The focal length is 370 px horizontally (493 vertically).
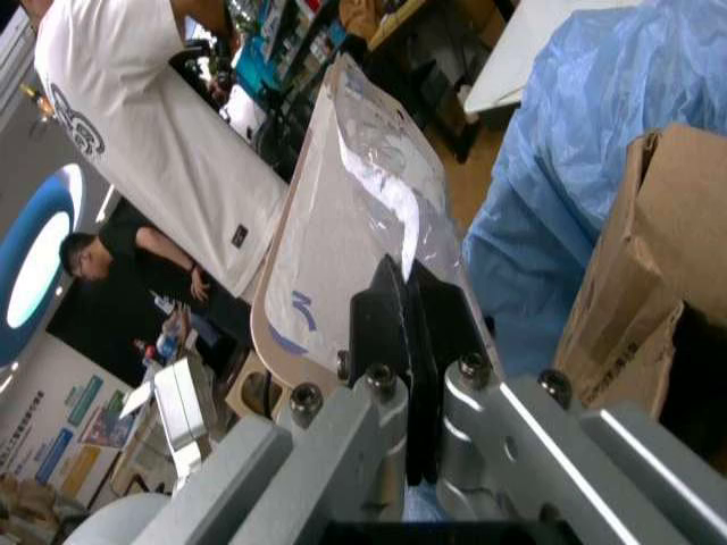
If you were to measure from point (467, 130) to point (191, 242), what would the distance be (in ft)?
5.47

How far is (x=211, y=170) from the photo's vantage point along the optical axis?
1.03 metres

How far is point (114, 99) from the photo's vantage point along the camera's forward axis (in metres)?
0.90

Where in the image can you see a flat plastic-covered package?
(352,226)

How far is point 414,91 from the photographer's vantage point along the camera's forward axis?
6.711 ft

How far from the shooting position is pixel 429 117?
2067mm

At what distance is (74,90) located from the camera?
869mm

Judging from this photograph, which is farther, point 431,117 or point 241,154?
point 431,117

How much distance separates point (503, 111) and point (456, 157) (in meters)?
1.75

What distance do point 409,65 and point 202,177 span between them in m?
1.46

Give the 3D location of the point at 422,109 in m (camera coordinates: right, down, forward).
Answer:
(0.349, -0.703, 2.065)

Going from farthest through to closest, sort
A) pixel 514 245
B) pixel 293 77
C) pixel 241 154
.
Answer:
pixel 293 77 → pixel 241 154 → pixel 514 245

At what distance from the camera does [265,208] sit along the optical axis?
1083 millimetres

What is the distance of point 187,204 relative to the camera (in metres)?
1.02

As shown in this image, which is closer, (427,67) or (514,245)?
(514,245)

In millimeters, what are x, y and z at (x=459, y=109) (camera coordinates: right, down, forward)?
(577, -723, 2121)

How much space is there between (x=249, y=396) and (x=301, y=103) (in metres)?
2.42

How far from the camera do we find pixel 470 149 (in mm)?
2149
